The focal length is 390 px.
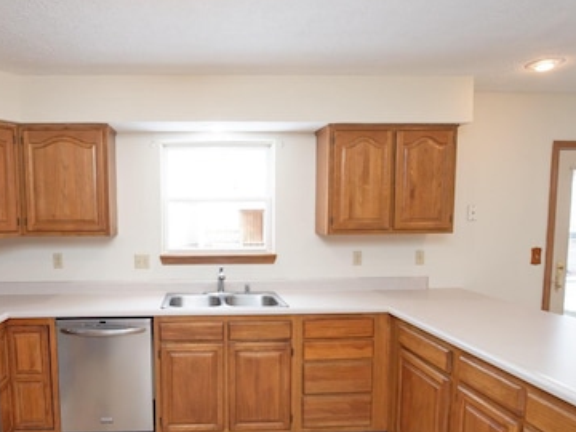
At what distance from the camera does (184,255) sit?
2.83 meters

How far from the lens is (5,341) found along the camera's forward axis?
2.00 metres

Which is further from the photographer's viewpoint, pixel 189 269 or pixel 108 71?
pixel 189 269

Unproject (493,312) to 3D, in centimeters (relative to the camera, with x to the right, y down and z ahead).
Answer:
(112, 57, 246)

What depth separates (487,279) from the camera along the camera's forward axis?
341 centimetres

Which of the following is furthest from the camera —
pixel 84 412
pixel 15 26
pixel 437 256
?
pixel 437 256

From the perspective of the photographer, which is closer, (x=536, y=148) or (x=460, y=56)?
(x=460, y=56)

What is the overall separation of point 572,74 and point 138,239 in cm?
316

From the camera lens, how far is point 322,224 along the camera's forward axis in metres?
2.94

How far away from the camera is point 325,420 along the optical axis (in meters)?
2.51

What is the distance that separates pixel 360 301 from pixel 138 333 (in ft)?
4.85

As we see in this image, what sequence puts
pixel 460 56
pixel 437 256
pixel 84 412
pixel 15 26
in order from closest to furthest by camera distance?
pixel 15 26
pixel 84 412
pixel 460 56
pixel 437 256

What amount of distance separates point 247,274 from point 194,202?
0.69 metres

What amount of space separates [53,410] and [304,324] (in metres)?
1.68

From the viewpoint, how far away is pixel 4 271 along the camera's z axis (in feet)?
8.22

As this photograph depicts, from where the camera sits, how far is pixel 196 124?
8.72 ft

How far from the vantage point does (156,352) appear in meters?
2.26

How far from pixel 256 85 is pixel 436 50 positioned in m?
1.05

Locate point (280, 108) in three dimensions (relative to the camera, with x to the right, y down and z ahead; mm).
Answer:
(-88, -717, 2734)

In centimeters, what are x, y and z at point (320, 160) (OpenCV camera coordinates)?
(19, -39, 299)

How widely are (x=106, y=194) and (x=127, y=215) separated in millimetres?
320

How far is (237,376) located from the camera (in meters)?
2.38
